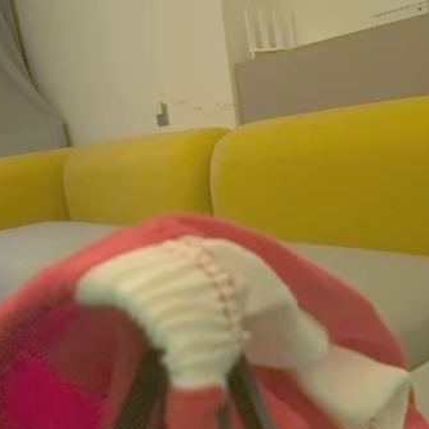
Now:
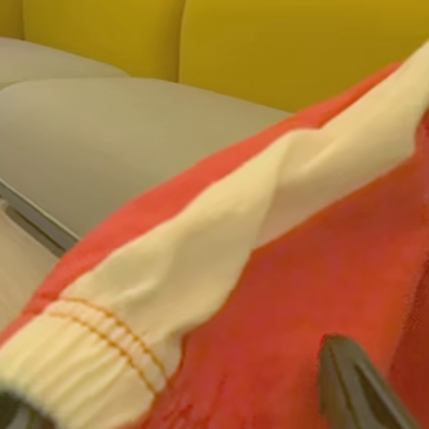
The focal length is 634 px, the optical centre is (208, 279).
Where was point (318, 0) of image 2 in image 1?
[333, 141]
